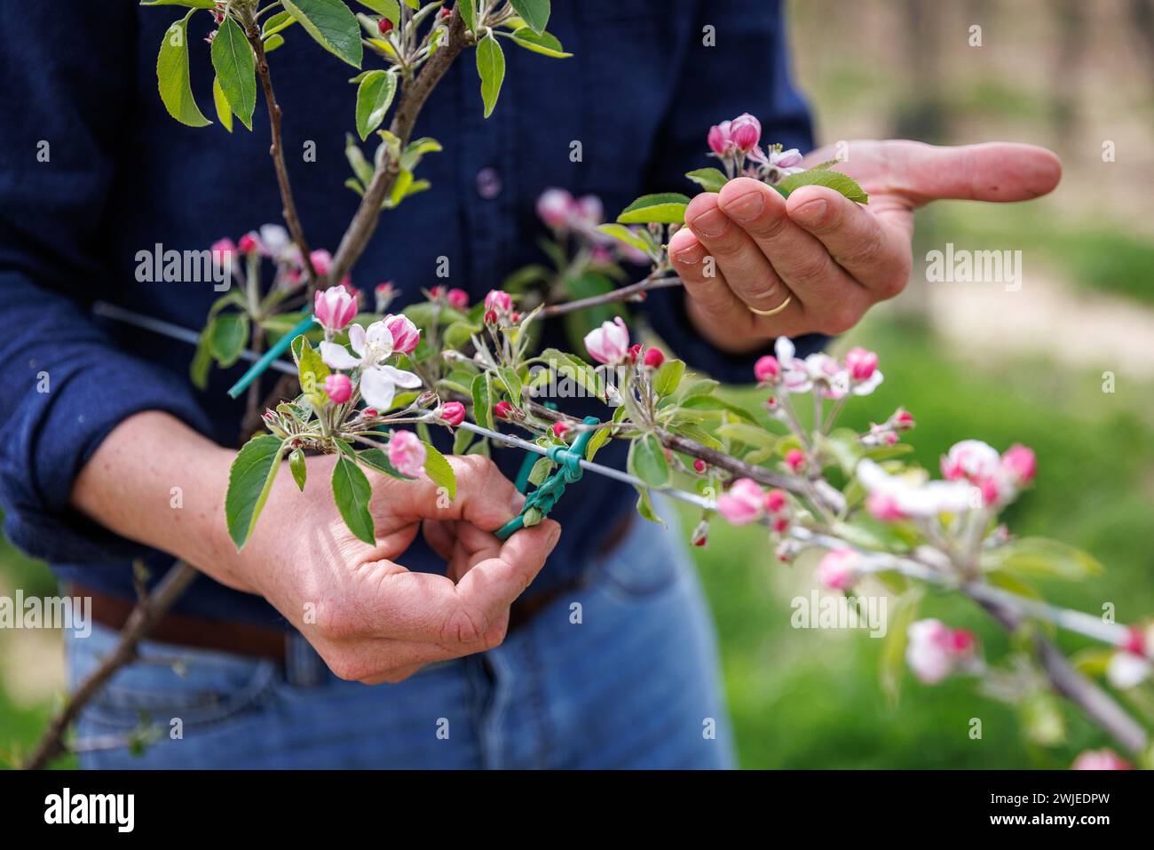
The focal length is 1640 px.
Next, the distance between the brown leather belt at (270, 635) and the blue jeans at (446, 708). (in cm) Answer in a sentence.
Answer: The brown leather belt at (270, 635) and the blue jeans at (446, 708) are 9.7 cm apart.
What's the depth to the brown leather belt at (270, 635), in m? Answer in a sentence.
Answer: The brown leather belt at (270, 635) sits 0.791 m from the camera.
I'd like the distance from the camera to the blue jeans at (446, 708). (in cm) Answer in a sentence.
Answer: The blue jeans at (446, 708) sits 82.4 cm from the camera.
